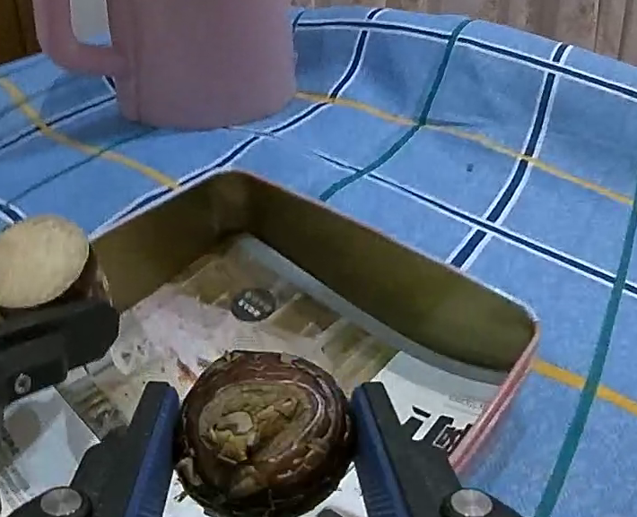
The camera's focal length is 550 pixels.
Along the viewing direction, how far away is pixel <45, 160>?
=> 32.7 cm
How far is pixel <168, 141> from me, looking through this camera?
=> 35.0 cm
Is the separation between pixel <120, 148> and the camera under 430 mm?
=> yes
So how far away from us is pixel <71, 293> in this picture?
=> 13.4 cm
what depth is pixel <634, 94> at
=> 31.3 cm
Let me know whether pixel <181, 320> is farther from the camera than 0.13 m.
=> yes
